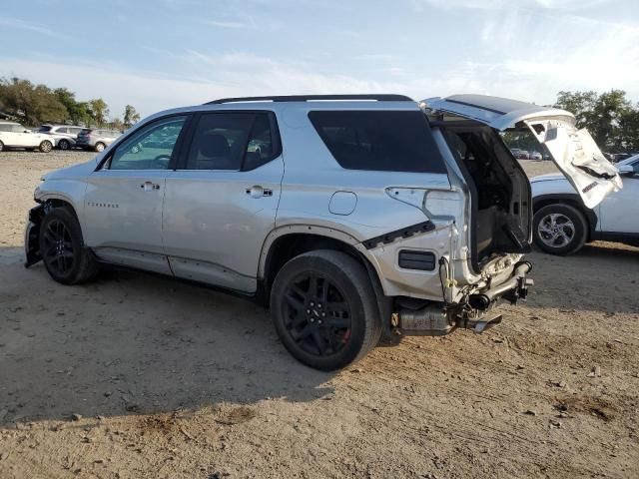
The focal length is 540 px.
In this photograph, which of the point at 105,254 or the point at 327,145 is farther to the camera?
the point at 105,254

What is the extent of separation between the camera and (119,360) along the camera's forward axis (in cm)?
390

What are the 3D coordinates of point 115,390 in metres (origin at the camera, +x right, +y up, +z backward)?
(-1.32, -0.98, -3.48)

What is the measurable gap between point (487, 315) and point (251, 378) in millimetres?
1686

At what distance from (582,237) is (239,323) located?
5.49m

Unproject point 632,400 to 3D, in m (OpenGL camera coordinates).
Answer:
(2.07, -1.07, -3.58)

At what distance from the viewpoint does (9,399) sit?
130 inches

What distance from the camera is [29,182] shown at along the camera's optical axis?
14242 millimetres

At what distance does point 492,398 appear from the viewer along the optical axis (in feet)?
11.6

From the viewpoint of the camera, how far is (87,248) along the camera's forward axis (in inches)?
207

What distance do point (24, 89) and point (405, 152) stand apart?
2443 inches

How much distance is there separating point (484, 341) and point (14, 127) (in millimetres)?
29670

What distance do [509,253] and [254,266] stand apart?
6.41ft

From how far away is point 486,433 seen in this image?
312 centimetres

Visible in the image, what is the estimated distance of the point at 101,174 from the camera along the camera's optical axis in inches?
201

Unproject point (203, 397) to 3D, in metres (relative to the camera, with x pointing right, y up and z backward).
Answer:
(-0.74, -1.01, -3.45)

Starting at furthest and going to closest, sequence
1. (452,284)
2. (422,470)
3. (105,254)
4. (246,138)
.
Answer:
(105,254) > (246,138) > (452,284) > (422,470)

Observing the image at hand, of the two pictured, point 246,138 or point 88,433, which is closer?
point 88,433

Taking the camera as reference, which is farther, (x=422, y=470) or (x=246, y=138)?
(x=246, y=138)

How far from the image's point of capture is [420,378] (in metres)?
3.80

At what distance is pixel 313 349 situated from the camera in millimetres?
3830

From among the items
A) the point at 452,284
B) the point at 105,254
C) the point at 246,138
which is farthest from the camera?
the point at 105,254

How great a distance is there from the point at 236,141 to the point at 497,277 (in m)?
2.27
